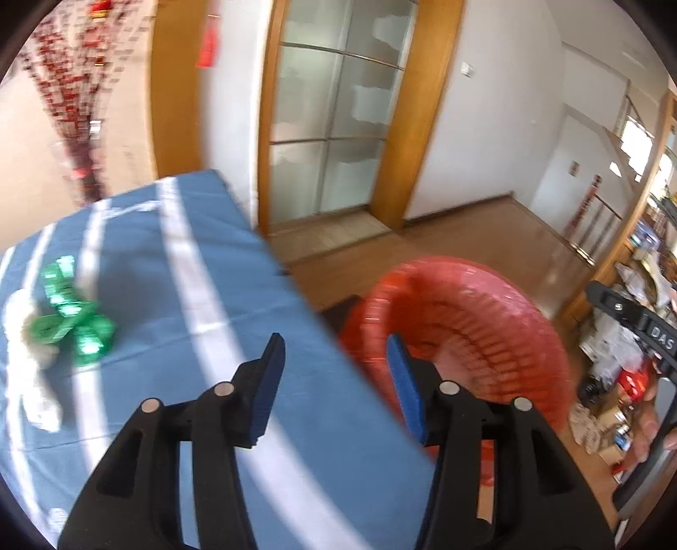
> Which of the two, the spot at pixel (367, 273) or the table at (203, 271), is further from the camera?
The spot at pixel (367, 273) is the more distant one.
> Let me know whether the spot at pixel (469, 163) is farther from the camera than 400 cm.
no
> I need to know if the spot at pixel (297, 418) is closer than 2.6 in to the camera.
no
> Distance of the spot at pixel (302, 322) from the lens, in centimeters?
Maybe 21.5 cm.
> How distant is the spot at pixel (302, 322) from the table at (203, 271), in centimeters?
It's about 11.5 cm.
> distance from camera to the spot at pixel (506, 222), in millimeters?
It's roughly 2408 mm from the lens.
